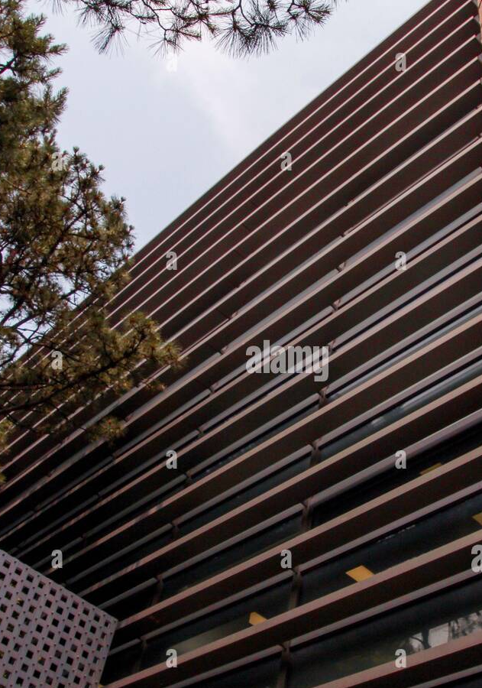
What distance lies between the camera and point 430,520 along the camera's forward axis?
684 centimetres

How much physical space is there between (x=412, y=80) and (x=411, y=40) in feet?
7.04

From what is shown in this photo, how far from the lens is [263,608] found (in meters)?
8.02

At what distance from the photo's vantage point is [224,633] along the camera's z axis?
831 centimetres

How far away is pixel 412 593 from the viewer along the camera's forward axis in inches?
247

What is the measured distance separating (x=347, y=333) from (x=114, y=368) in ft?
11.1

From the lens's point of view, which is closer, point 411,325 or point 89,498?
point 411,325

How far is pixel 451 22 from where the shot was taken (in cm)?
1435

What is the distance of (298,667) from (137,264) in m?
13.7

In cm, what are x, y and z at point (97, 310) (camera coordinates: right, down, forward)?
(-165, -37, 886)

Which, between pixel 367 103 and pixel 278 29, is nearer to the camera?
pixel 278 29

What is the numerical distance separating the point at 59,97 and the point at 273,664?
6.19 metres

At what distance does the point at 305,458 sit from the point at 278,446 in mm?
360

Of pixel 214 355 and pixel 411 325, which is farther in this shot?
pixel 214 355

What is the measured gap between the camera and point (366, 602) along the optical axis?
6.45 meters

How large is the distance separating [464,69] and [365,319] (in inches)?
193

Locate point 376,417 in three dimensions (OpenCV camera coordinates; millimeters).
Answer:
(1536, 829, 8430)

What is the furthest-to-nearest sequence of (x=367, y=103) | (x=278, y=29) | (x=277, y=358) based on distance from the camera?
(x=367, y=103), (x=277, y=358), (x=278, y=29)

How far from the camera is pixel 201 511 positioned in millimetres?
10059

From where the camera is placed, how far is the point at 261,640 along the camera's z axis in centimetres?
717

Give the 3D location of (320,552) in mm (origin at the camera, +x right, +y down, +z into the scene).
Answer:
(819, 2151, 7609)

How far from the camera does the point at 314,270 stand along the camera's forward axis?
1159 cm

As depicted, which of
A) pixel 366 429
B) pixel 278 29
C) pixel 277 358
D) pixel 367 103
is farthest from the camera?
pixel 367 103
